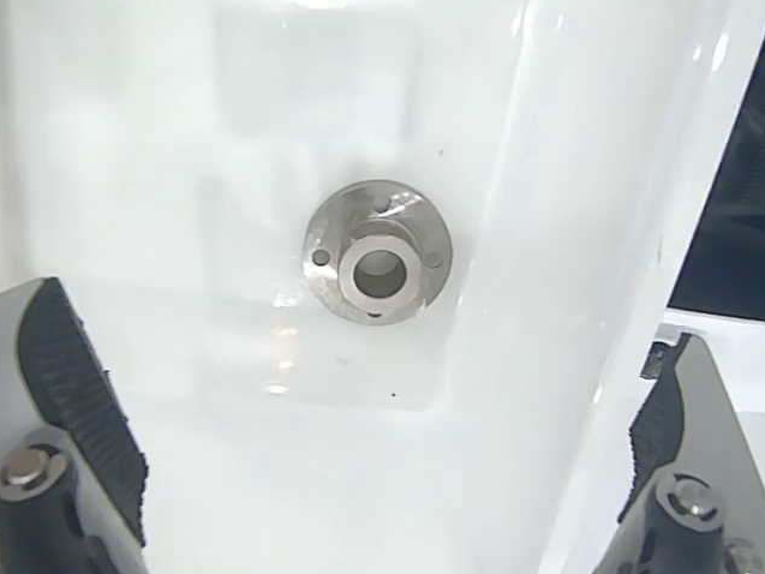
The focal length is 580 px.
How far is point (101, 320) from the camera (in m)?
0.231
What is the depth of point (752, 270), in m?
0.608
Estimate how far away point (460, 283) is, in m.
0.233
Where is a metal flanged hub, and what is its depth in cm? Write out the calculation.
Position in the image: (377, 255)
Endpoints: (315, 294), (436, 211)
Apparent size = √((436 − 315)² + (294 − 211)²) = 147 px
Physical size ≈ 5.5 cm
Depth = focal length × physical size / apparent size = 580 × 5.5 / 147 = 21.7 cm
